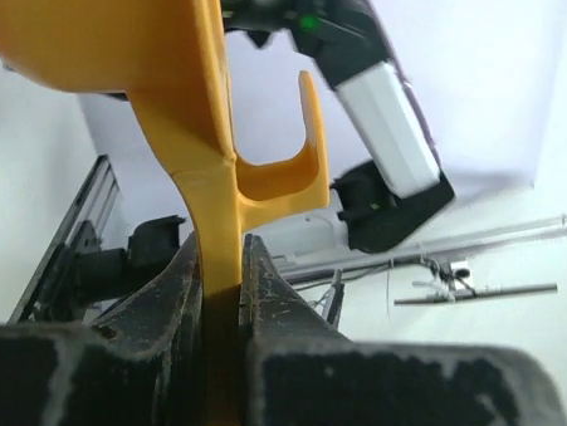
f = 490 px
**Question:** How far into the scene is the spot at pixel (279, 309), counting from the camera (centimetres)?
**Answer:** 8.6

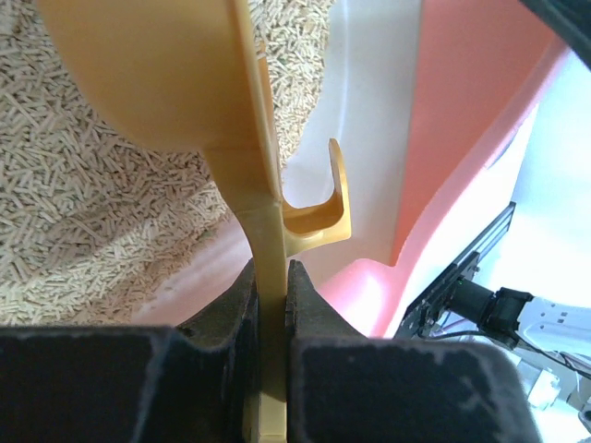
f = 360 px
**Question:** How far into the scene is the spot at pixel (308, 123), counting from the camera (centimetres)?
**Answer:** 21.3

